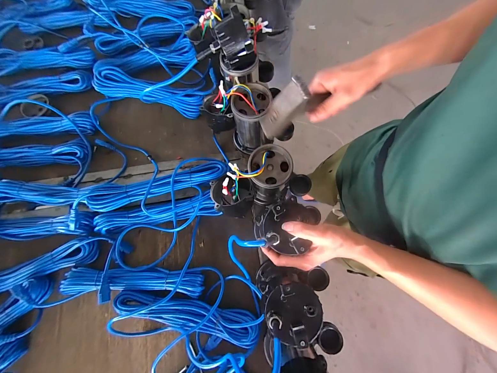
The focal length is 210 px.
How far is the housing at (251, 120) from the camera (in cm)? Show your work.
Opposite edges: (248, 83), (249, 154)
Real size ≈ 18.1 cm
Size in pixels = √((249 - 248)² + (154 - 83)²) = 71 px
Depth = focal length · real size / size in pixels = 210 · 18.1 / 71 = 53.5 cm
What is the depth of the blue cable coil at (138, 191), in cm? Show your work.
Opposite edges: (82, 202), (226, 170)
Real size ≈ 39.2 cm
Size in pixels = √((226 - 82)² + (202 - 170)²) = 148 px
Depth = focal length · real size / size in pixels = 210 · 39.2 / 148 = 55.6 cm
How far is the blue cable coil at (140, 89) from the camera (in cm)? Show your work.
Opposite edges: (93, 71), (201, 101)
Real size ≈ 35.0 cm
Size in pixels = √((201 - 93)² + (101 - 71)²) = 112 px
Depth = focal length · real size / size in pixels = 210 · 35.0 / 112 = 65.6 cm
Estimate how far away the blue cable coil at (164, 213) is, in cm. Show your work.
Opposite edges: (93, 223), (213, 203)
Real size ≈ 32.6 cm
Size in pixels = √((213 - 93)² + (223 - 203)²) = 122 px
Depth = focal length · real size / size in pixels = 210 · 32.6 / 122 = 56.1 cm
